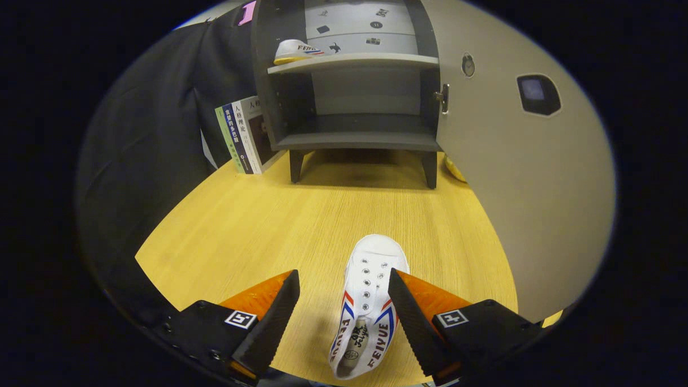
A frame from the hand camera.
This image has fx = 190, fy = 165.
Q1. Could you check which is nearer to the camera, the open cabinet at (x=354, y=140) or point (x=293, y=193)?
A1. The open cabinet at (x=354, y=140)

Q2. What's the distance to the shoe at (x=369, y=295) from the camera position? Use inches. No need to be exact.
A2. 7 inches

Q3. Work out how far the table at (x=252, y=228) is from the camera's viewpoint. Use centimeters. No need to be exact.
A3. 32 centimeters

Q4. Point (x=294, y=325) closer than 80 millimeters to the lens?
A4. No

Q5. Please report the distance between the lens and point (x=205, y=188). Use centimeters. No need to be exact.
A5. 46 centimeters

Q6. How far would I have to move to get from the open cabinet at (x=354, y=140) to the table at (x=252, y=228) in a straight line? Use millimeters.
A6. 269 millimeters

